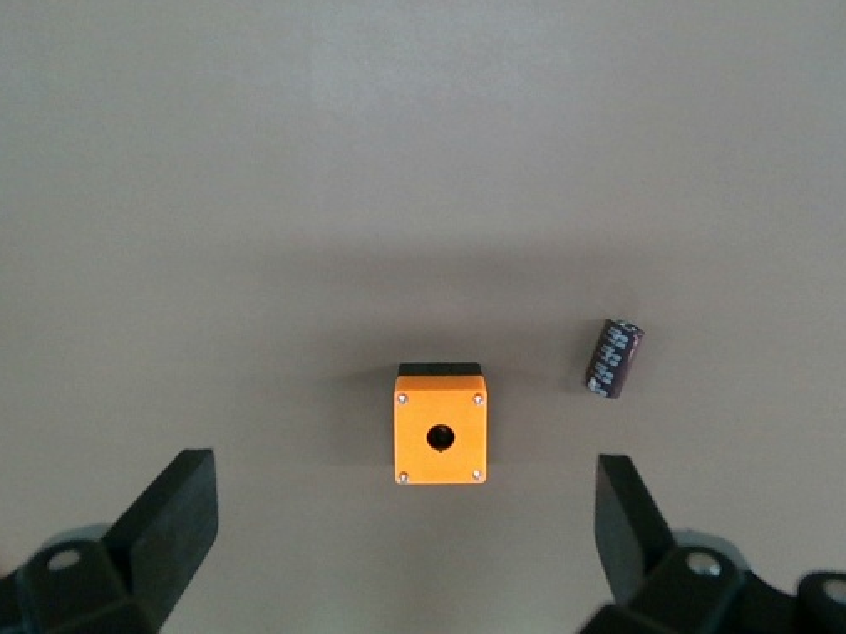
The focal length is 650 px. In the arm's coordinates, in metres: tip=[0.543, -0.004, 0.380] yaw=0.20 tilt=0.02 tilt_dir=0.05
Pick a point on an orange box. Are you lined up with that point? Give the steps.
Orange box: pixel (443, 426)
Going straight down, the gripper lands at: (427, 251)
Offset right in the picture ~ 0.010 m
Offset up in the picture ~ -0.136 m
Picture right, in the arm's axes = (cos(yaw), sin(yaw)) = (cos(0.20), sin(0.20)) = (0.980, 0.199)
Picture up, in the arm's axes = (-sin(yaw), cos(yaw)) = (-0.199, 0.980)
Move = offset right * picture right + offset up * picture up = 0.010 * (0.980, 0.199) + (-0.136) * (-0.199, 0.980) = (0.037, -0.131) m
Target = tip + move = (0.543, -0.004) + (0.037, -0.131) = (0.580, -0.135) m
Length of the move = sqrt(0.037**2 + (-0.131)**2) = 0.136 m
Lined up (within 0.02 m)? 0.136 >= 0.02, so no
